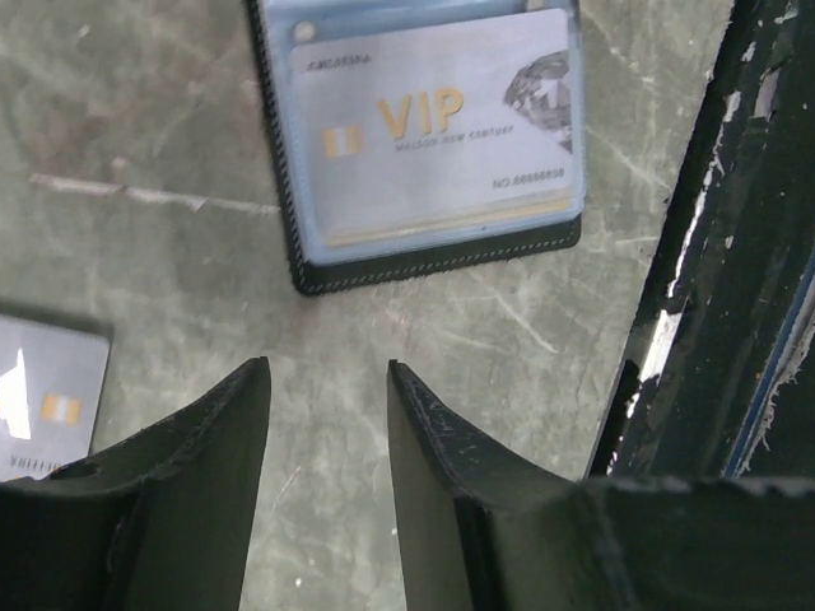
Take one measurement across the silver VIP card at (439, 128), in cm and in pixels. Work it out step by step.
Real size ≈ 8.9 cm
Opposite edges: (296, 146), (573, 113)
Size in the image = sqrt((573 - 296)^2 + (146 - 113)^2) = 279 px
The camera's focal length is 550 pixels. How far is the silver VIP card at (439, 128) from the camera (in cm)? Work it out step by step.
Distance from the camera = focal length * real size / size in the image = 550 * 8.9 / 279 = 17.5 cm
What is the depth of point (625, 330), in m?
0.218
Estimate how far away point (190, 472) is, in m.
0.076
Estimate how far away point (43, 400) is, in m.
0.175
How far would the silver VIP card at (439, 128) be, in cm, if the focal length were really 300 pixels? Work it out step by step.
Distance from the camera = focal length * real size / size in the image = 300 * 8.9 / 279 = 9.6 cm
